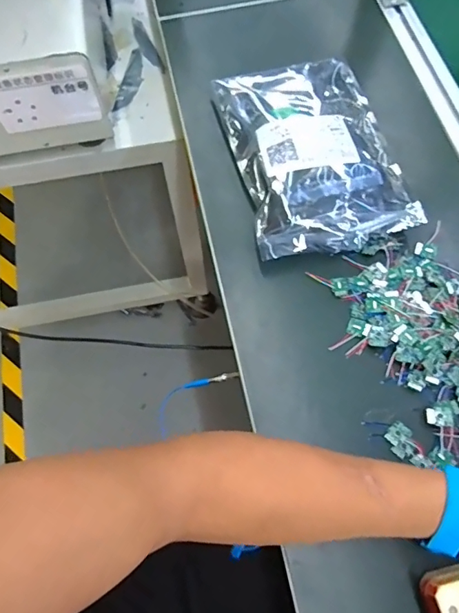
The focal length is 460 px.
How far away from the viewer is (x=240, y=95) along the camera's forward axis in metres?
0.52

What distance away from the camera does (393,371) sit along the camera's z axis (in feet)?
1.39

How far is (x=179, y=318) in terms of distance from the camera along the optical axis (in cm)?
122.5

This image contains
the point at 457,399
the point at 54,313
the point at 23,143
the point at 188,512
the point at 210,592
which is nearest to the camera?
the point at 188,512

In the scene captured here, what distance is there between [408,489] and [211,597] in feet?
0.86

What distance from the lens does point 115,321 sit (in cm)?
121.0

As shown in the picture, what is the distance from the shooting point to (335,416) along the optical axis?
0.42 meters

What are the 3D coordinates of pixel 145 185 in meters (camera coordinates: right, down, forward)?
(-0.243, -0.351, 1.331)

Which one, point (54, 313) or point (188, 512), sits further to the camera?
point (54, 313)

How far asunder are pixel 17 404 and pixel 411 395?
105.9cm

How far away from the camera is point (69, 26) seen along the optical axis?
0.52 m

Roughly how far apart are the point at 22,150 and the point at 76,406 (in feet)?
2.43

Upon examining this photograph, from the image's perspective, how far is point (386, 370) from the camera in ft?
1.39

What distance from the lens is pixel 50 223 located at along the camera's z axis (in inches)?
52.65

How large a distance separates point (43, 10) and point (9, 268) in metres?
0.92

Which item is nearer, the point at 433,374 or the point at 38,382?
the point at 433,374

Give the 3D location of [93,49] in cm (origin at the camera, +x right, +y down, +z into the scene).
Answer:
(-19.6, -37.1, 66.3)

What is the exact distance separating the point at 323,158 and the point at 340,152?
21mm

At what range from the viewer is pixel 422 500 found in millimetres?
313

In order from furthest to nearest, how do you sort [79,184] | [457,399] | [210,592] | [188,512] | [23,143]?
[79,184]
[23,143]
[210,592]
[457,399]
[188,512]

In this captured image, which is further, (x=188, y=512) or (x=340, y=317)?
(x=340, y=317)

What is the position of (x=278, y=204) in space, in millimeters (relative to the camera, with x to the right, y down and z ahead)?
(50, -103, 467)

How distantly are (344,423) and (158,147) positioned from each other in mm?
461
